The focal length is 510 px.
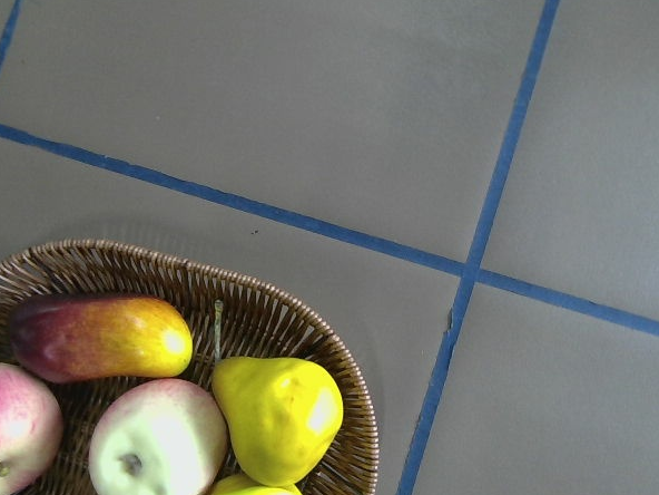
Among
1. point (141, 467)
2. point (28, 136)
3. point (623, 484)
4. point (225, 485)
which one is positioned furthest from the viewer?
point (28, 136)

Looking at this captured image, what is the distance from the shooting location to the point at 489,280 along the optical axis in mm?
369

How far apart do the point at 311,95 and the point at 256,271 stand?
13.9 centimetres

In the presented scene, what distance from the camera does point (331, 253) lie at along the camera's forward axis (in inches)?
14.88

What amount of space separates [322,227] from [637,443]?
0.871ft

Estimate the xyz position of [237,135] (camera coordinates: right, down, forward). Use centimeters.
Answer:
(-7.0, -8.5, 39.1)

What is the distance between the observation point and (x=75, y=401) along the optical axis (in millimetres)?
366

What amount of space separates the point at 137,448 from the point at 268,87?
10.39 inches

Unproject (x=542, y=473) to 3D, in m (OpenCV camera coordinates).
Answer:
(0.148, 0.157, 0.355)

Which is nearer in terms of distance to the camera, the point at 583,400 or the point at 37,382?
the point at 37,382

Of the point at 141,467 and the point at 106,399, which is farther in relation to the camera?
the point at 106,399

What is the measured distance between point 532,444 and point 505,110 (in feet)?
0.78

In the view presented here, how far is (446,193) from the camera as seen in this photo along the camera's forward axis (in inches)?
14.81

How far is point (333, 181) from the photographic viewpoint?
38.3cm

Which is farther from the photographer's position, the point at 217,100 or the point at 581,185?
the point at 217,100

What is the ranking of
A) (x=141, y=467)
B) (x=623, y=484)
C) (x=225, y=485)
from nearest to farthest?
(x=141, y=467) → (x=225, y=485) → (x=623, y=484)

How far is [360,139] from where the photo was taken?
1.260 ft

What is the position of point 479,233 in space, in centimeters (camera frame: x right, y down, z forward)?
(10.8, -1.0, 37.2)

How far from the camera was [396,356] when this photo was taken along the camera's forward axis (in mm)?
368

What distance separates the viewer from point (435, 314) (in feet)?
1.21

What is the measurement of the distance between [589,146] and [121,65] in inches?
14.09

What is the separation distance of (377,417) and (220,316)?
0.13 metres

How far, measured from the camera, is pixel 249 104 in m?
0.39
